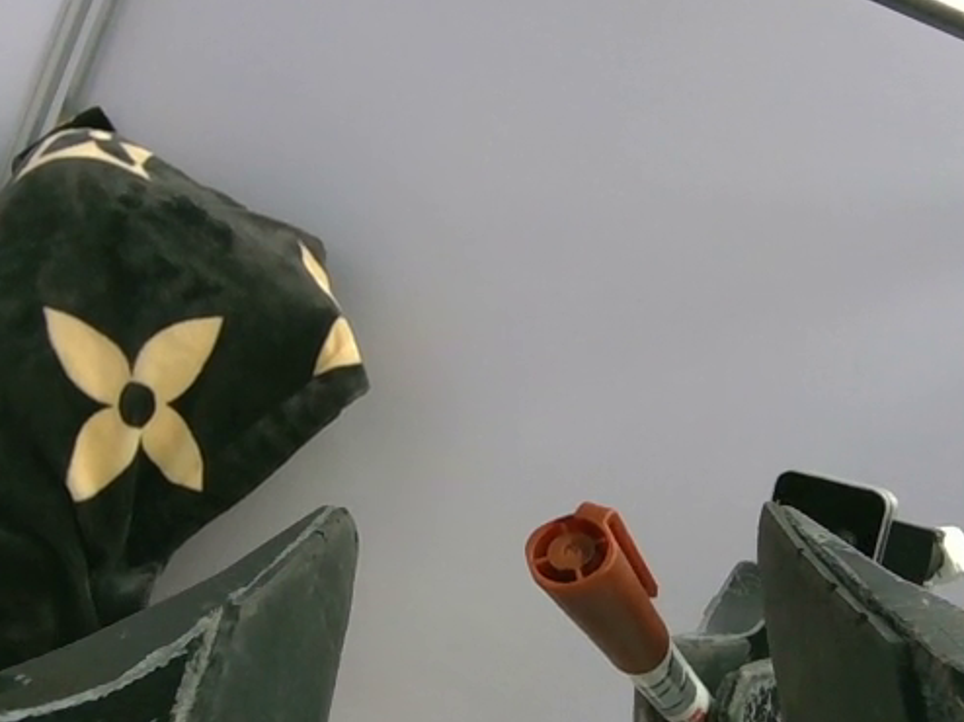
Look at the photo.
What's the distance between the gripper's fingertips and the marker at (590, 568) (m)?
0.034m
